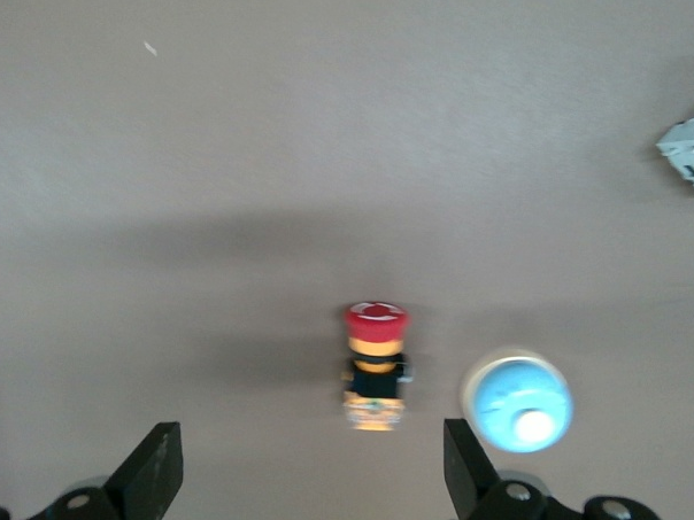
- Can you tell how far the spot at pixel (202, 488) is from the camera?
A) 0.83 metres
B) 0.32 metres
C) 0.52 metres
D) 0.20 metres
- B
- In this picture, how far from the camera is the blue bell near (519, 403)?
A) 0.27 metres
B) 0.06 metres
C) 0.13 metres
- A
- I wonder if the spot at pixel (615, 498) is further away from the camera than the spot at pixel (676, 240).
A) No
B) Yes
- A
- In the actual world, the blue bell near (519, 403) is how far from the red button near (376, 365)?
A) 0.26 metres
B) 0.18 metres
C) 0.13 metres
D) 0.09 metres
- D
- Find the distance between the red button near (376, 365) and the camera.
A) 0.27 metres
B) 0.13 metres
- A
